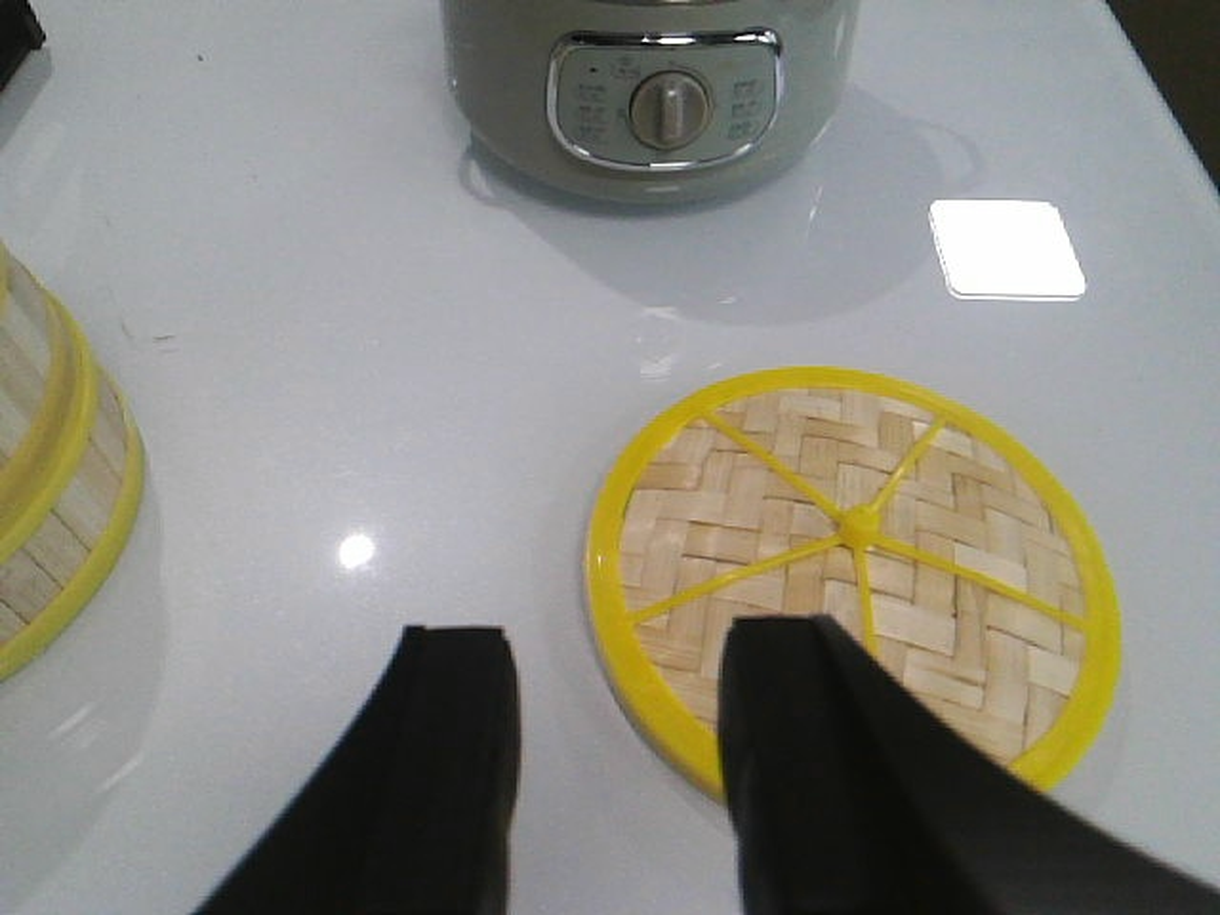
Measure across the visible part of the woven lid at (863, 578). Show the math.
Physical size ≈ 21.8 cm
Edges: (590, 583), (1108, 574)
Apparent size = √((1108 - 590)² + (583 - 574)²) = 518 px
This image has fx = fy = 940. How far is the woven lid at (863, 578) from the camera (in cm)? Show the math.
Depth = focal length · physical size / apparent size = 940 · 21.8 / 518 = 39.6 cm
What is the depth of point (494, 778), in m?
0.085
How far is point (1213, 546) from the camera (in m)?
0.429
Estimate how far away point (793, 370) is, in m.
0.463
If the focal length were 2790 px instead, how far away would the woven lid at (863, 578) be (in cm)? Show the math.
Depth = focal length · physical size / apparent size = 2790 · 21.8 / 518 = 117.4 cm
